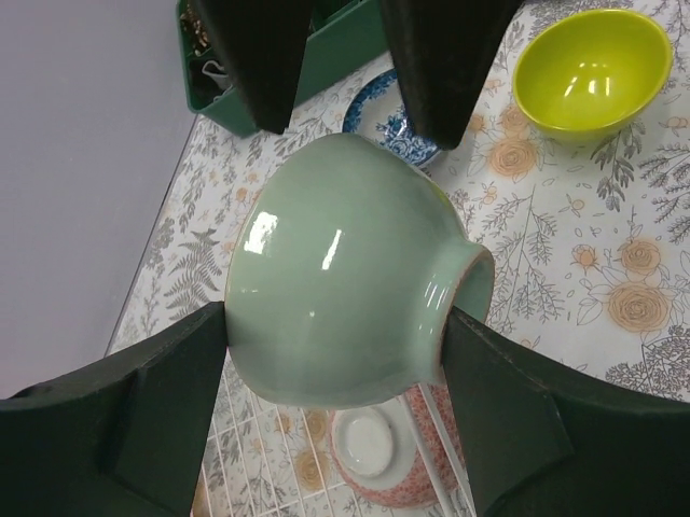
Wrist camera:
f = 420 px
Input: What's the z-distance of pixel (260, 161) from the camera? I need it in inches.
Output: Maybe 22.2 in.
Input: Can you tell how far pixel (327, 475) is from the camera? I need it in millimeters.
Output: It's about 413 mm away.
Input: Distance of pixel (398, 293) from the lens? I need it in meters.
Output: Estimated at 0.132 m.
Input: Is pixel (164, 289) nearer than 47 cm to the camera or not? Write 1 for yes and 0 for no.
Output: 0
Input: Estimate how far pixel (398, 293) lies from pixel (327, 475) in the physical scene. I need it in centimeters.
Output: They're about 34.6 cm apart.
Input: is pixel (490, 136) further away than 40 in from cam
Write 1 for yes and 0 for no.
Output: 0
